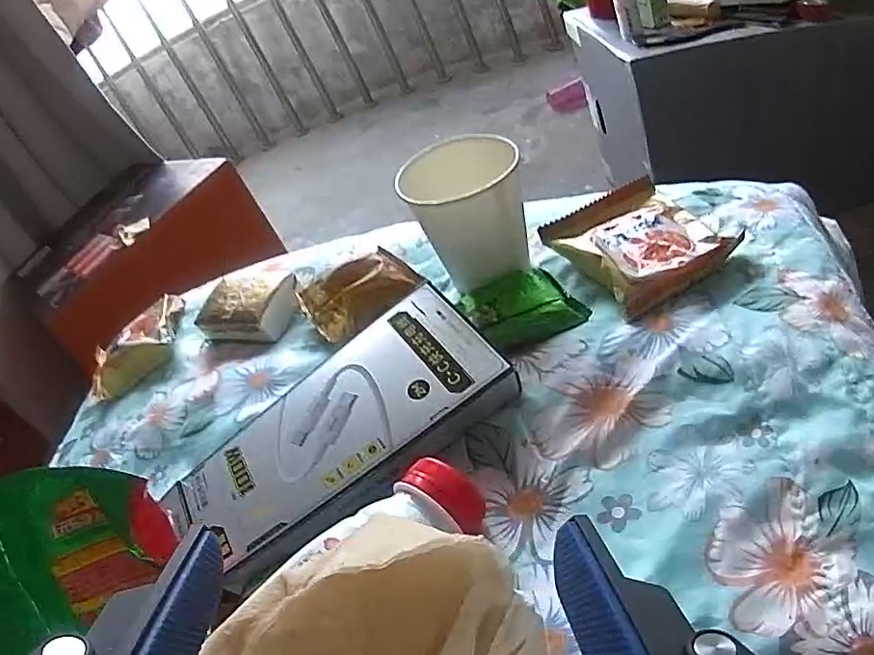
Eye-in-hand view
Input: What does the cup @ (489, 237) measure across in mm?
Output: around 60 millimetres
Input: Work out which of the cup @ (489, 237) and the floral quilt @ (740, 441) is closer to the camera.
Output: the floral quilt
